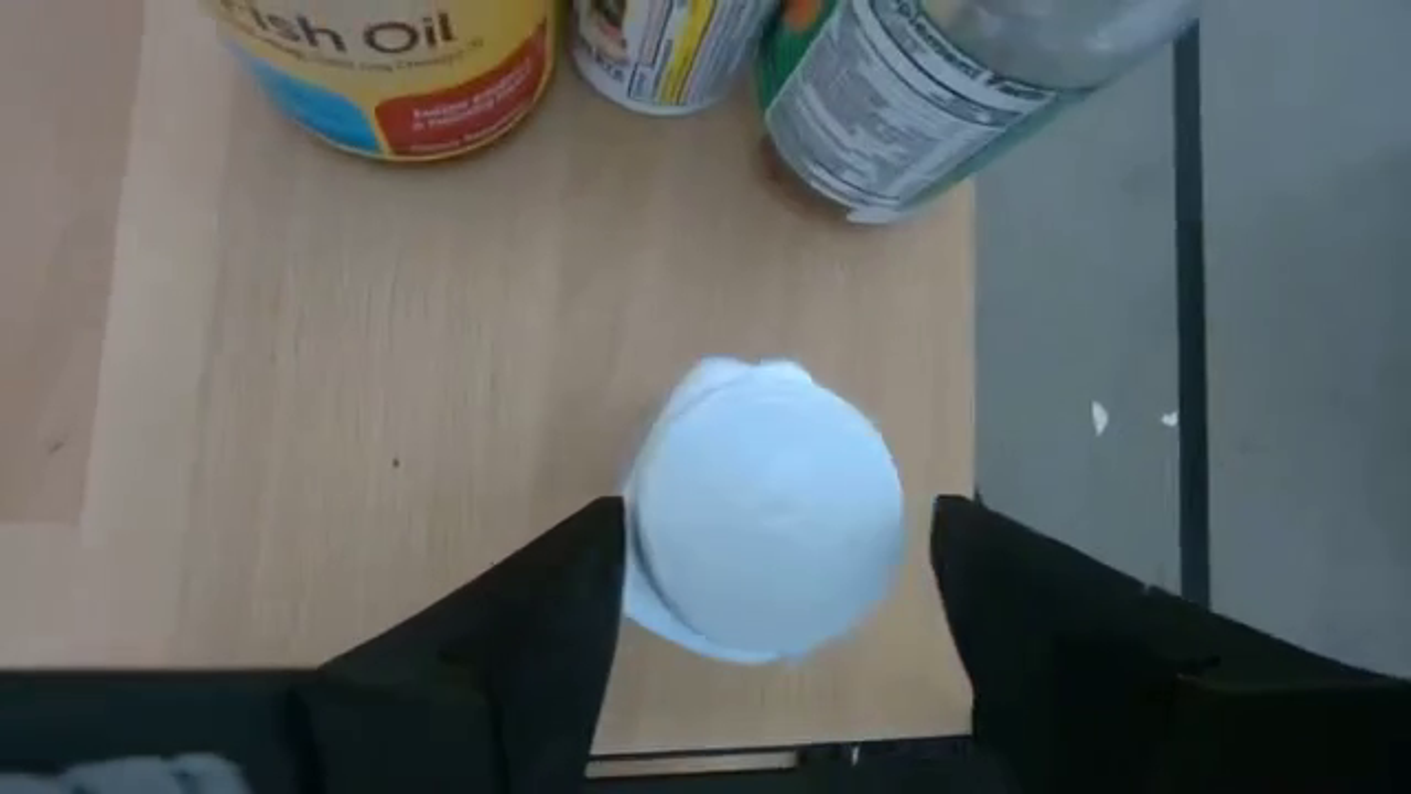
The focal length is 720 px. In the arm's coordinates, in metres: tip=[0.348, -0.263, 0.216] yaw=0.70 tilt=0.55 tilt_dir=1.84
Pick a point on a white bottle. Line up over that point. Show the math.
White bottle: pixel (763, 510)
Where the gripper would land: (777, 522)
Offset right in the image ≈ -0.006 m
Offset up in the image ≈ 0.002 m
Image right, in the arm's axes = (cos(yaw), sin(yaw)) = (cos(0.70), sin(0.70)) = (0.765, 0.644)
Image up, in the arm's axes = (-sin(yaw), cos(yaw)) = (-0.644, 0.765)
Move = offset right × image right + offset up × image up = -0.006 × (0.765, 0.644) + 0.002 × (-0.644, 0.765) = (-0.006, -0.002) m
New position = tip + move = (0.348, -0.263) + (-0.006, -0.002) = (0.342, -0.265) m
Length of the move = √((-0.006)² + (-0.002)²) = 0.006 m
Lined up already (within 0.02 m)? 0.006 < 0.02, so yes
